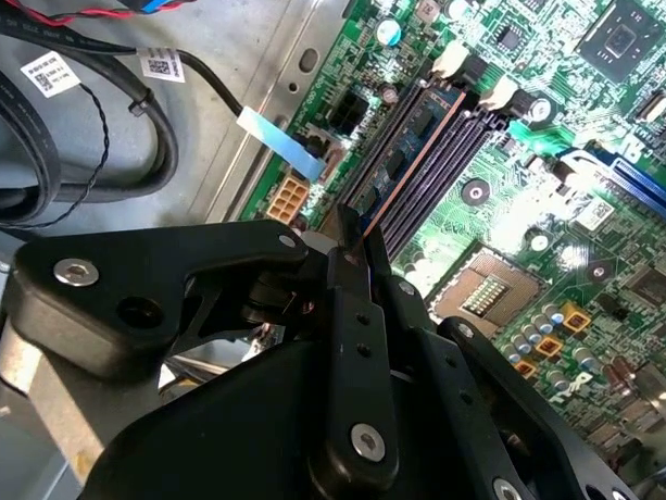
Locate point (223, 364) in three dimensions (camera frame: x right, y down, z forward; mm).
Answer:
(-61, 64, 239)

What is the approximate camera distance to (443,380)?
84 mm

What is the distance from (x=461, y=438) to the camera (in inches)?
2.77

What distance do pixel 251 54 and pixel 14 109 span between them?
3.33 inches

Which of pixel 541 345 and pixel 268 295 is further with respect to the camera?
pixel 541 345

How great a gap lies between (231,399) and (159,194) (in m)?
0.152

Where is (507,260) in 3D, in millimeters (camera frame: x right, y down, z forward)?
(80, 5, 196)

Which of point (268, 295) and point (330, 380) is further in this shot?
point (268, 295)

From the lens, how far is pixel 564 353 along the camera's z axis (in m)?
0.225

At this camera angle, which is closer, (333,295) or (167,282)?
(167,282)

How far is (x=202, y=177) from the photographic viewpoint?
0.630 ft

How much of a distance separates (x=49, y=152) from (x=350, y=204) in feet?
0.375

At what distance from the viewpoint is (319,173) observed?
0.505 ft

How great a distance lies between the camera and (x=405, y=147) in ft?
0.544

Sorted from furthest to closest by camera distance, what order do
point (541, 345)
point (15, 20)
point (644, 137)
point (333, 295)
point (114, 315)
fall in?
point (541, 345) → point (644, 137) → point (15, 20) → point (333, 295) → point (114, 315)

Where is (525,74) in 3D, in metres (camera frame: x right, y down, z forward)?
(0.071, -0.065, 0.158)

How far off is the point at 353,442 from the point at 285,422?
0.013m

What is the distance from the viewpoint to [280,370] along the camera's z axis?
0.078m

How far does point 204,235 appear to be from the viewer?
0.095 m

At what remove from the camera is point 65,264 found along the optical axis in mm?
68

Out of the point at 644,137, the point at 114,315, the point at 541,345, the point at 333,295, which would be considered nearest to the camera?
the point at 114,315

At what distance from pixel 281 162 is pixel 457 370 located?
0.377 feet
